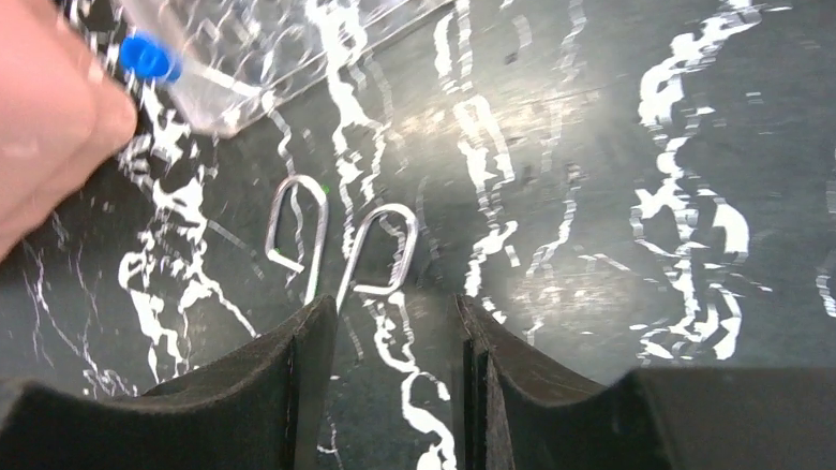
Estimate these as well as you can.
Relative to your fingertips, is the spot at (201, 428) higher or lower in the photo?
lower

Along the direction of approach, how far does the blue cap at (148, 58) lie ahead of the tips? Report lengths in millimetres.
64

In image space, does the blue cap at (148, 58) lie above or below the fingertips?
above

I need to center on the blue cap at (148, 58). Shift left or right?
left

